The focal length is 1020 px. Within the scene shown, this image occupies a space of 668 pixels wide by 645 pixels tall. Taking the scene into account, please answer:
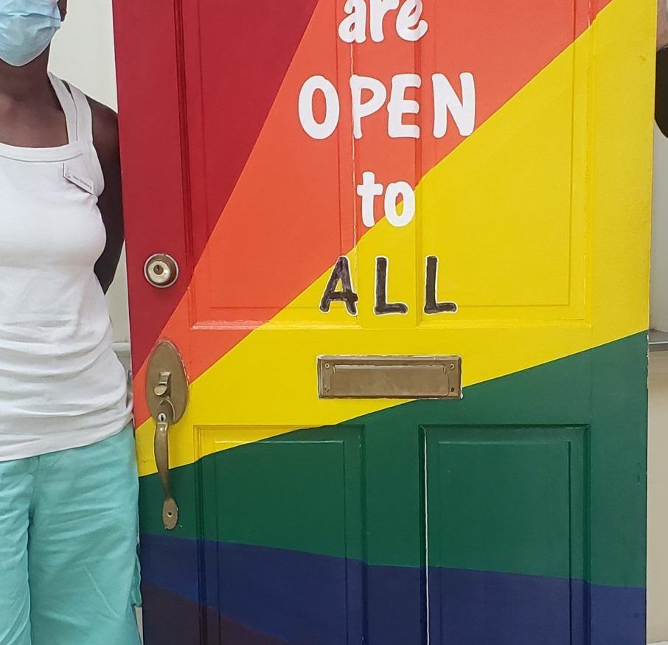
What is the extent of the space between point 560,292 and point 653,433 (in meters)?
0.92

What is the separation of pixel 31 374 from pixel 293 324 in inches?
17.4

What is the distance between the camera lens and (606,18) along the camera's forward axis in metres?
1.66

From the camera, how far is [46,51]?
5.81 feet

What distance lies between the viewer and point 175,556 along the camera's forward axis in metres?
1.93

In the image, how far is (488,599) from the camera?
1907 millimetres

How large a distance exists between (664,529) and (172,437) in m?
1.36

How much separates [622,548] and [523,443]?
10.2 inches

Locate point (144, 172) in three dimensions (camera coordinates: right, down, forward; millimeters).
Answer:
(-327, -261, 1782)

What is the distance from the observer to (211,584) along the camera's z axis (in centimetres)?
195

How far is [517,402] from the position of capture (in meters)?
1.82

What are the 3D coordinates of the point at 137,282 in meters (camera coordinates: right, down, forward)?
(-0.34, -0.07, 1.83)

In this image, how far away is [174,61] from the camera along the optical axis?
1.74m

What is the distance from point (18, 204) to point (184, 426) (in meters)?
0.49

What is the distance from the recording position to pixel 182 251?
1.81 meters

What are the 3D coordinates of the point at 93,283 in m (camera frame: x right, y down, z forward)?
(-0.42, -0.07, 1.84)

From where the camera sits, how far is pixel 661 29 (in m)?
1.81

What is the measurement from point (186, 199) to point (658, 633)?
1706 millimetres
